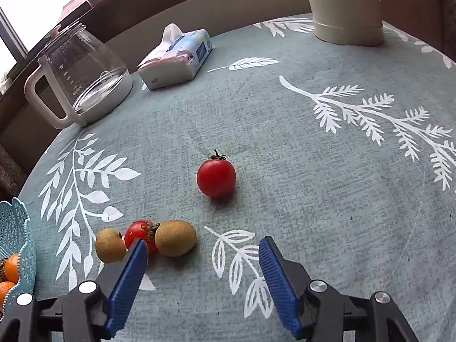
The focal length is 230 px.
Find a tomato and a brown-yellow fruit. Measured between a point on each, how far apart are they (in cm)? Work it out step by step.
Tomato: pixel (216, 175), depth ~ 16.4 cm
Brown-yellow fruit: pixel (174, 236), depth ~ 14.7 cm
Offset in the image plane ~ 4.9 cm
Depth offset = 16.4 - 14.7 = 1.7 cm
Total distance = sqrt(offset in the image plane**2 + depth offset**2) = sqrt(4.9**2 + 1.7**2) = 5.2 cm
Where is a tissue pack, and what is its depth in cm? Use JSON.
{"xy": [177, 60], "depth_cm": 31.1}
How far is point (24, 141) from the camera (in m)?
0.766
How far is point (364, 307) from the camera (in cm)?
6.2
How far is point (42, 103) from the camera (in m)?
0.328
